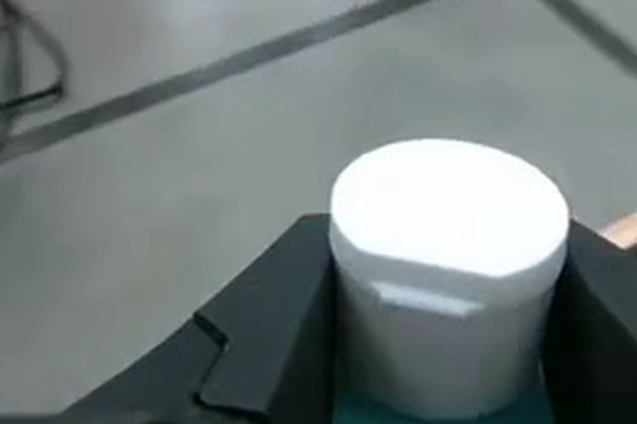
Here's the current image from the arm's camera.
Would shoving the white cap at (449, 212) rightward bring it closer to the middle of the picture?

no

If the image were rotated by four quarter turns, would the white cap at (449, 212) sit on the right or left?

right

